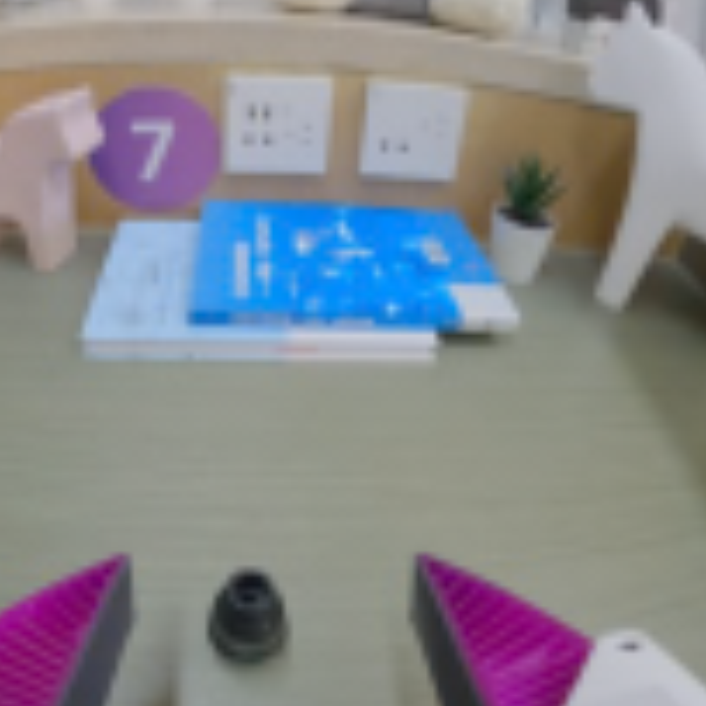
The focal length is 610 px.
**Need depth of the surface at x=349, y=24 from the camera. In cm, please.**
about 45.0 cm

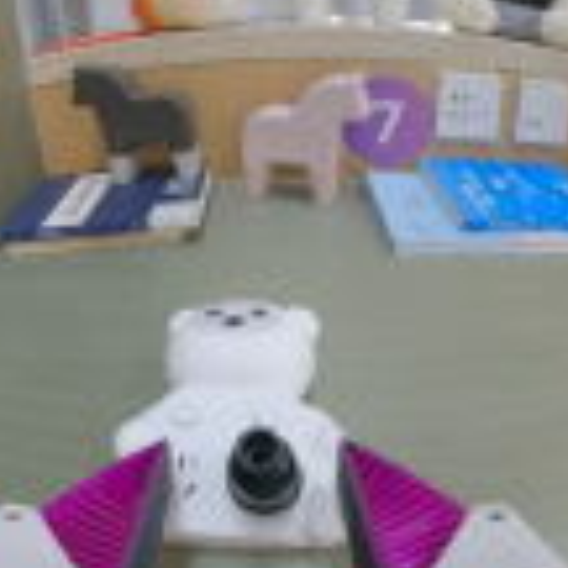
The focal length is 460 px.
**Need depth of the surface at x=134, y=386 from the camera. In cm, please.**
about 29.8 cm

